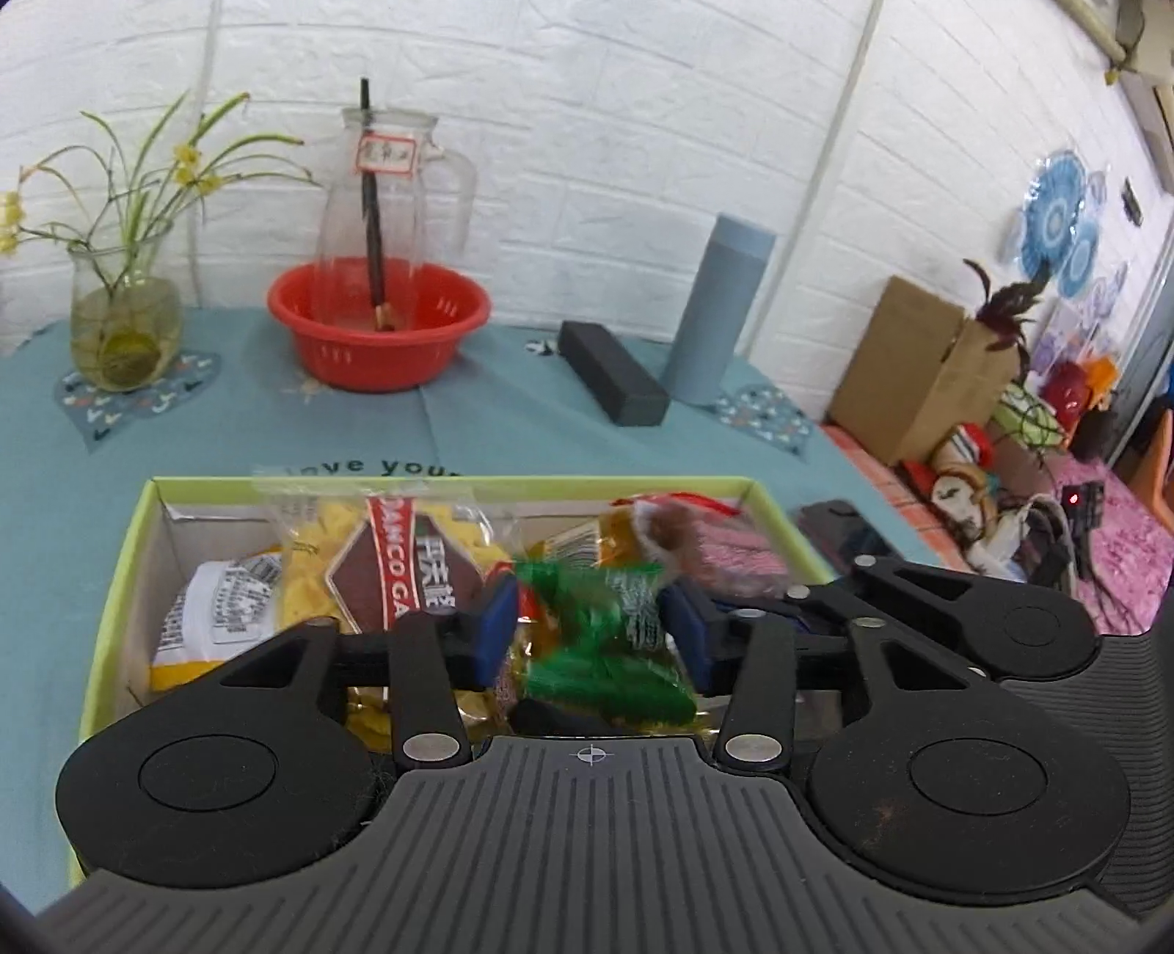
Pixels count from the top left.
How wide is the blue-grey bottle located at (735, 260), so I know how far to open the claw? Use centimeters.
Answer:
roughly 5.7cm
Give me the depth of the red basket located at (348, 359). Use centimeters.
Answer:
Looks like 36.7cm.
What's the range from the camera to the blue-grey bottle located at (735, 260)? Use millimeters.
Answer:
I'd say 460mm.
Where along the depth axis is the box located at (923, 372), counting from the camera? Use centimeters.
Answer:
About 67.9cm.
